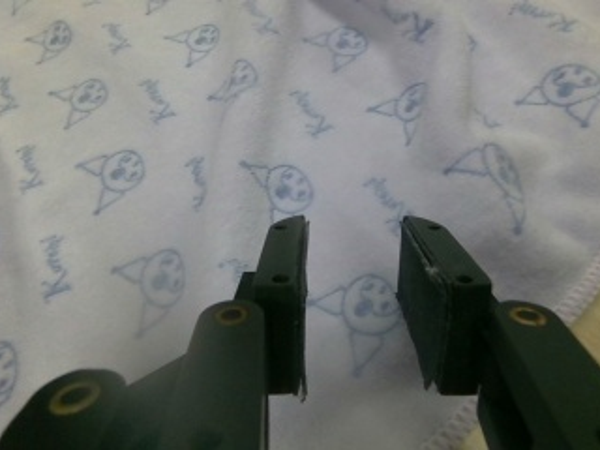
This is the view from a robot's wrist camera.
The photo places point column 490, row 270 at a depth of 12.1 centimetres.
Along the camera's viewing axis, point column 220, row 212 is 14.7 centimetres out.
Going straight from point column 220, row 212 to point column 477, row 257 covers 8.7 centimetres.
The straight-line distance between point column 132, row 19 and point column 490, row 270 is 21.0 centimetres.
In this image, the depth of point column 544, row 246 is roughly 12.8 centimetres.
